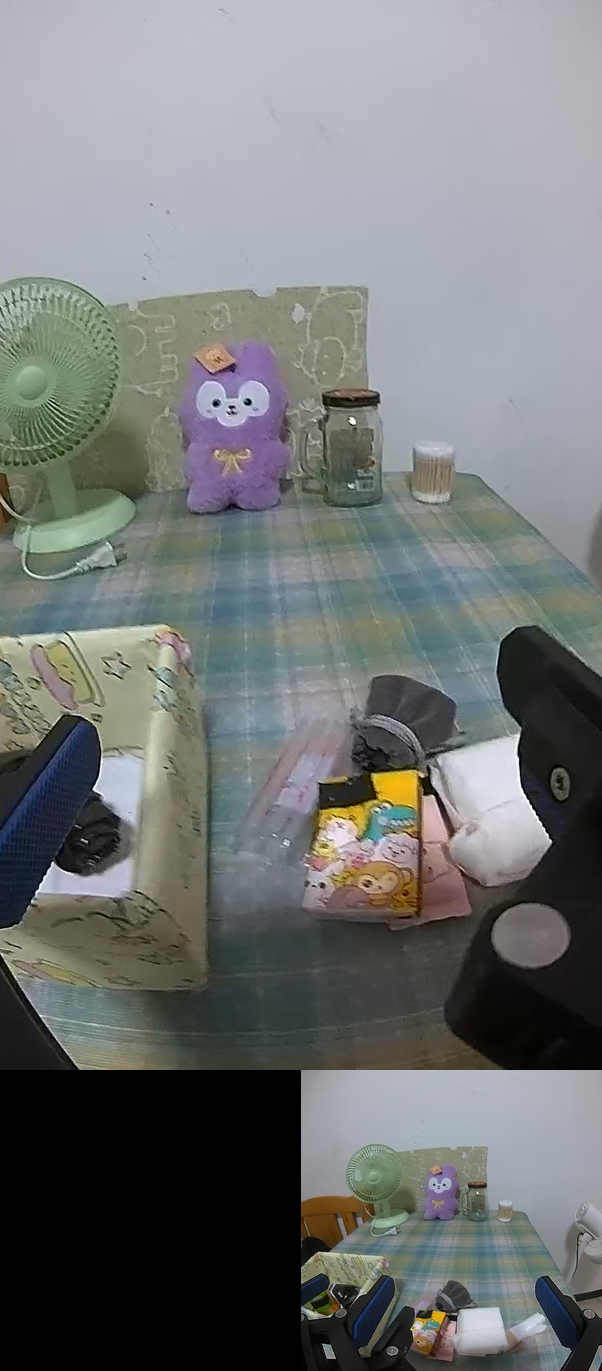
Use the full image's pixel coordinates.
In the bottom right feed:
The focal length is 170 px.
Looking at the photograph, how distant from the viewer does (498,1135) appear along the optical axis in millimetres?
617

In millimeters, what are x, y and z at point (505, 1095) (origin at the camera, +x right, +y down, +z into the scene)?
(209, -521, 538)

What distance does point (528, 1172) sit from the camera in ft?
2.147

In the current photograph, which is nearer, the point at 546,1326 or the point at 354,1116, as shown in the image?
the point at 546,1326

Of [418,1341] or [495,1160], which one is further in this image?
[495,1160]

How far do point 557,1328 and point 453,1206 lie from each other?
0.616 m

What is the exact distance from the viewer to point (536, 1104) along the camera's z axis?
0.529m

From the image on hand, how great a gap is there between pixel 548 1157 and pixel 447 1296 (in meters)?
0.680

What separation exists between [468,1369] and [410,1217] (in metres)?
0.636

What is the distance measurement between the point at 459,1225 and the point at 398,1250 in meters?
0.244

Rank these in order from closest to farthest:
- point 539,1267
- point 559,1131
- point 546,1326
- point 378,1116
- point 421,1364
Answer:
1. point 421,1364
2. point 546,1326
3. point 539,1267
4. point 559,1131
5. point 378,1116

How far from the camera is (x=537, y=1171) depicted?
647mm

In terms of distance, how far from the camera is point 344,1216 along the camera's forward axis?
83.3 cm

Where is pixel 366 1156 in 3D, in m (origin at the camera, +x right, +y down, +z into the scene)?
(-0.298, -0.222, 0.508)

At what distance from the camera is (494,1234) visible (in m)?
0.532

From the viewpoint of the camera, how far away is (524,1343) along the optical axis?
19.7cm

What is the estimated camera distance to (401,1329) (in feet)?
0.293
